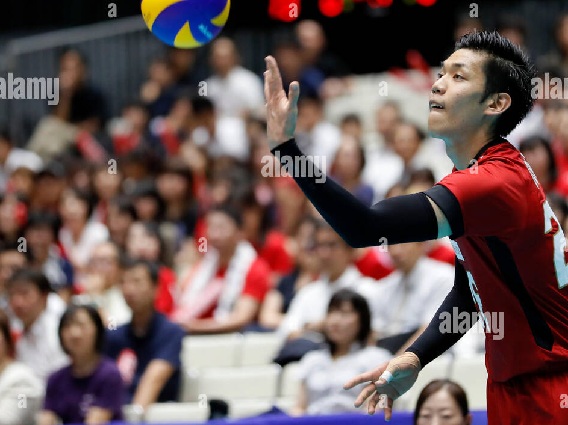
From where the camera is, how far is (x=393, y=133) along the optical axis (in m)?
10.3

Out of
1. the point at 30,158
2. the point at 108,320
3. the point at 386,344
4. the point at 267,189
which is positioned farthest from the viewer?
the point at 30,158

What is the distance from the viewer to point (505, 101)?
3.71m

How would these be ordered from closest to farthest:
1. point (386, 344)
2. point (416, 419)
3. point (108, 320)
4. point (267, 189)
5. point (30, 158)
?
point (416, 419) → point (386, 344) → point (108, 320) → point (267, 189) → point (30, 158)

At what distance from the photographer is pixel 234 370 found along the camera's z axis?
7074mm

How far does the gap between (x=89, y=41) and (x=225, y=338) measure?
779 centimetres

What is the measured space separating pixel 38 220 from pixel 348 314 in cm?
411

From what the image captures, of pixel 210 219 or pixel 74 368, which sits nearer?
pixel 74 368

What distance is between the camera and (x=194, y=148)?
11.3 meters

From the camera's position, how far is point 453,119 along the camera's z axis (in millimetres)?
3682

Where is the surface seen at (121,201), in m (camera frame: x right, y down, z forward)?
(-1.56, -0.10, 9.69)

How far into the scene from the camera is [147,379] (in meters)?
7.06

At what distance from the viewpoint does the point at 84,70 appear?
13020 mm

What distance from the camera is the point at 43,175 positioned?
437 inches

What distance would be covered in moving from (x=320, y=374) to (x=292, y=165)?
333 centimetres

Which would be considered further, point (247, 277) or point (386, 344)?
point (247, 277)

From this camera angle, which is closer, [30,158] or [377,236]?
[377,236]

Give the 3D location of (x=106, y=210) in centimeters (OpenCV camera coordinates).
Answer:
(-183, -2, 1047)

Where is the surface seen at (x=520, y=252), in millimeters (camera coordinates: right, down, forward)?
(822, 140, 3507)

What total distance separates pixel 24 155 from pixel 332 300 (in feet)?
23.6

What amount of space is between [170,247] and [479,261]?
21.0ft

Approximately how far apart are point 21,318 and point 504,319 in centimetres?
508

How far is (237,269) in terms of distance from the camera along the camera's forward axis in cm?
868
